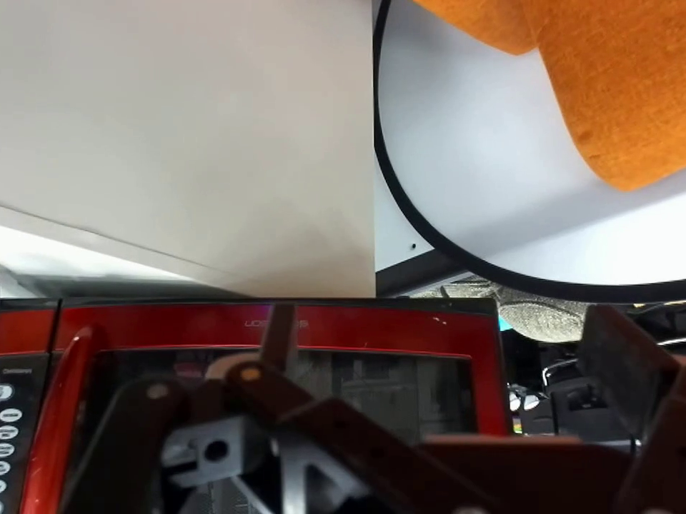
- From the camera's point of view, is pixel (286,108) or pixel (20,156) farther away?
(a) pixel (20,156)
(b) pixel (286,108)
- (b)
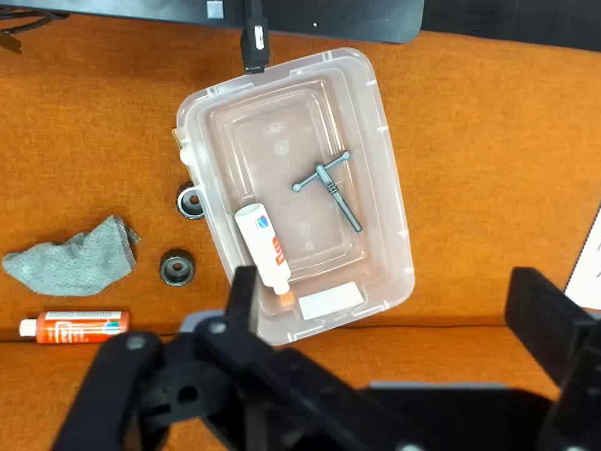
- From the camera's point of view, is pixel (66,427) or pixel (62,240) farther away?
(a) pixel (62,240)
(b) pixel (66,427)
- (a)
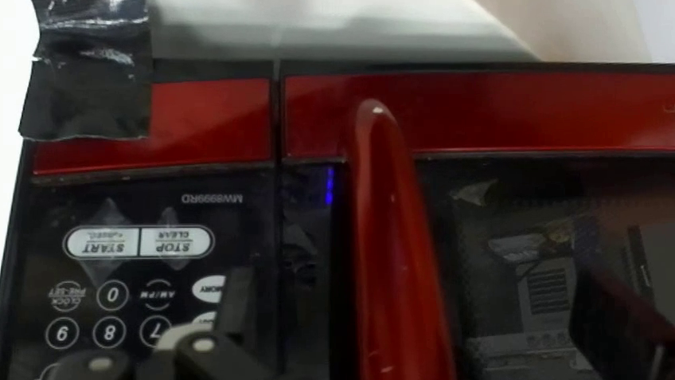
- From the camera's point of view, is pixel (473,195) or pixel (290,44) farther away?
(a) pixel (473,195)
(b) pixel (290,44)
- (b)
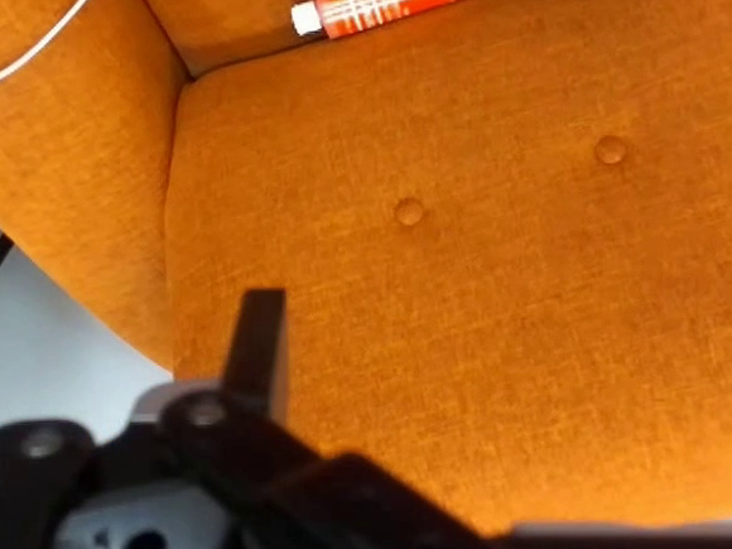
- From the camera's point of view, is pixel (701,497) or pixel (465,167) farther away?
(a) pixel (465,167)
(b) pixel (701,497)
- (a)
